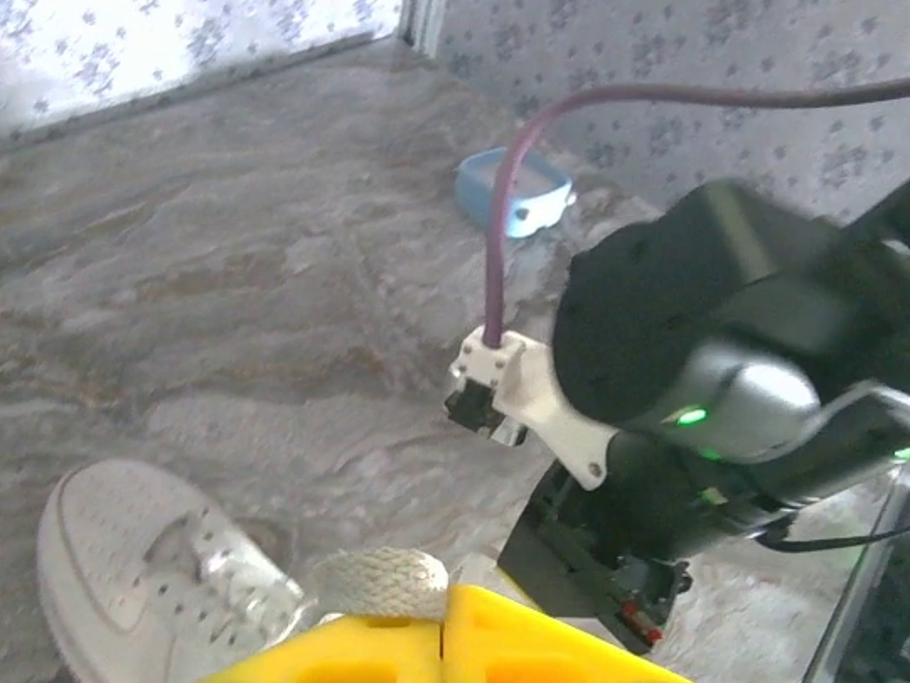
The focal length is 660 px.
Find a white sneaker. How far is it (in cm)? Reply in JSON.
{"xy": [159, 594], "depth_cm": 30.4}
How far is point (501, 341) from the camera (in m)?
0.28
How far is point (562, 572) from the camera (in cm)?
28.5
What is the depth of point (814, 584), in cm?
45.6
